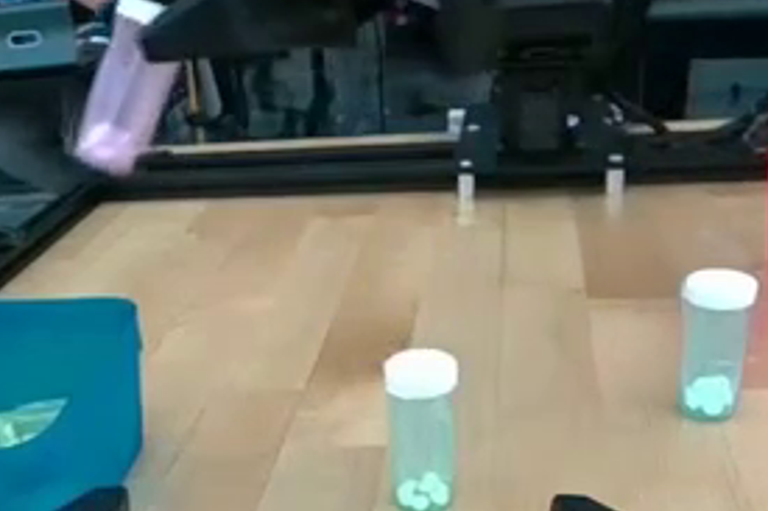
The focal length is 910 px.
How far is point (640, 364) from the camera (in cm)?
44.6
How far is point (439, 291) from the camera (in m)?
0.552
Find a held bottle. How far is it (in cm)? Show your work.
Pixel: (118, 90)
Edges: (96, 76), (168, 100)
Size in the image = sqrt((168 - 96)^2 + (100 - 76)^2) = 76 px
True size ≈ 2.8 cm
Distance = focal length * true size / size in the image = 910 * 2.8 / 76 = 33.5 cm
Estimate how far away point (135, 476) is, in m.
0.404
